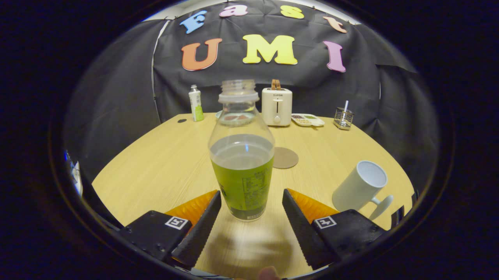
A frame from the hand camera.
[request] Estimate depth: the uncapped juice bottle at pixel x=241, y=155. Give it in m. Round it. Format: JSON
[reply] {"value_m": 0.10}
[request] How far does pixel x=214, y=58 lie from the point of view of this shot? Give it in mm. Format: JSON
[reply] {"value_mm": 591}
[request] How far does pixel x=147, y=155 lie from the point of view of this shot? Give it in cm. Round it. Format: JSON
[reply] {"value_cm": 30}
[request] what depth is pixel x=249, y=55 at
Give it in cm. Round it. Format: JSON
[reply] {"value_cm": 58}
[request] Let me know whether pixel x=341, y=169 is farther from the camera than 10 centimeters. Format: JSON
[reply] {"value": true}
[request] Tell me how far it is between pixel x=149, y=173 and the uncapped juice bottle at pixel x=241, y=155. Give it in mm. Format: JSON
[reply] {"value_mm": 298}
